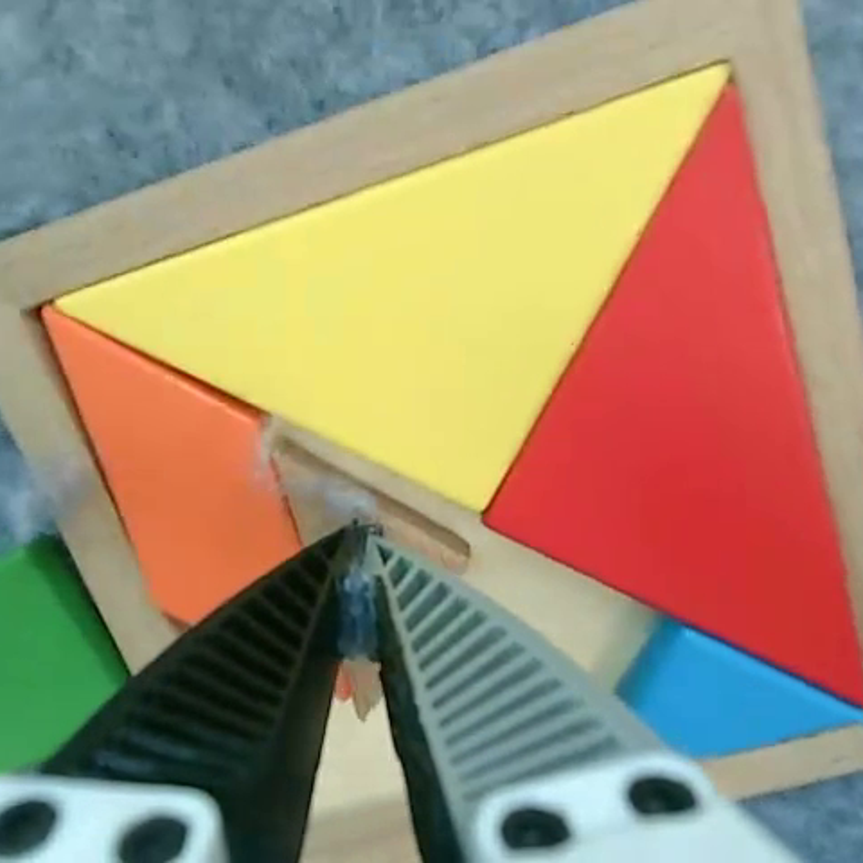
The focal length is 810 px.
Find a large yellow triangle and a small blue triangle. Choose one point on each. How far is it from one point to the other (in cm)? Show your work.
Large yellow triangle: pixel (401, 324), depth: about 10.9 cm
Small blue triangle: pixel (725, 693), depth: about 12.3 cm
Gap across the image: about 7.3 cm
Depth gap = 12.3 - 10.9 = 1.4 cm
Total distance = sqrt(gap across the image^2 + depth gap^2) = sqrt(7.3^2 + 1.4^2) = 7.4 cm
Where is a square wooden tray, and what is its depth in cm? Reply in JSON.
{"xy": [365, 135], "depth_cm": 10.4}
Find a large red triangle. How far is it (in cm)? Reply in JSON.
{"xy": [689, 450], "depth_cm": 11.2}
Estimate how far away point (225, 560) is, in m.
0.121
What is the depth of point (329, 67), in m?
0.110
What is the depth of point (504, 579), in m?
0.127
